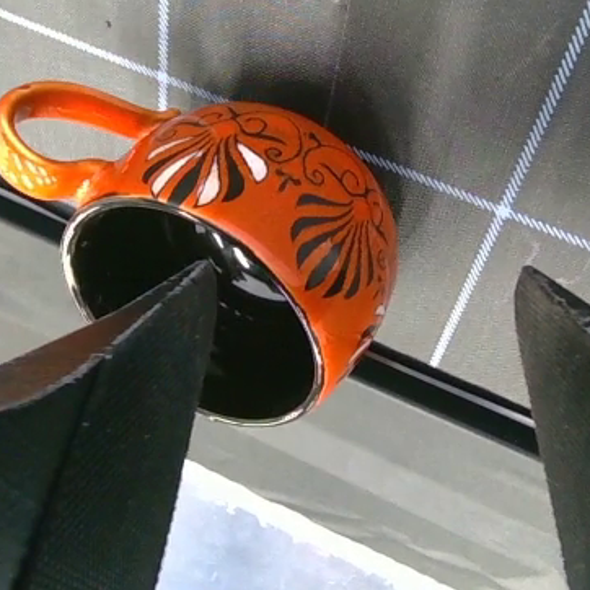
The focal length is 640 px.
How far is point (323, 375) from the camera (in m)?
0.147
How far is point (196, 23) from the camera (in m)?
0.178
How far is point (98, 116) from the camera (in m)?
0.166
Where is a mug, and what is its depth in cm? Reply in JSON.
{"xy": [245, 188], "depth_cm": 13.9}
